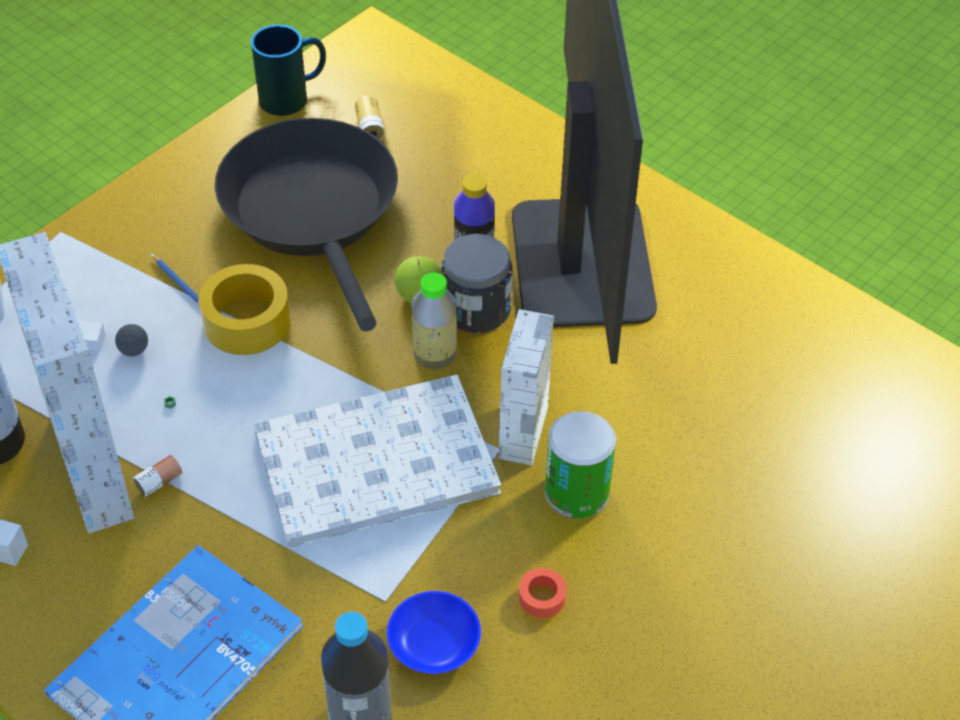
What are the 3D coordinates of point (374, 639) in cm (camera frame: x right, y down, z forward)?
(-10.2, 26.9, 156.1)

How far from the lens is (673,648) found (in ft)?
5.675

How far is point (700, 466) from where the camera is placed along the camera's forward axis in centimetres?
188.4

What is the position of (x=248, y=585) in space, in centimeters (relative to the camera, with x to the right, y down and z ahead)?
(-25.1, 24.5, 176.0)

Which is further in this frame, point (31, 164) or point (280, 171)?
point (31, 164)

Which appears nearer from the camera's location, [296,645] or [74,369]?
[74,369]

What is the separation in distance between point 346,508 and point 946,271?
1.531m

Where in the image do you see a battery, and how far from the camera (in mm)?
(369,116), 2219 mm

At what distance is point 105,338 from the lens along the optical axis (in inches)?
78.74

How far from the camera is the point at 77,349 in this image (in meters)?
1.603

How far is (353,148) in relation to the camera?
2.196 meters

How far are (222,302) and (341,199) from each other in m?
0.238

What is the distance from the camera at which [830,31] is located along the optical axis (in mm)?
3372

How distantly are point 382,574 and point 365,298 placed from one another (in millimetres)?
361

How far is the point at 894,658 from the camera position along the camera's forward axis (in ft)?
5.657

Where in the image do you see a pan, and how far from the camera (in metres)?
(309, 192), 2.164 metres

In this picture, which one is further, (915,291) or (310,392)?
(915,291)

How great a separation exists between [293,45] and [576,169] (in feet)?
1.754

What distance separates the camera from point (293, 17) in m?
3.387
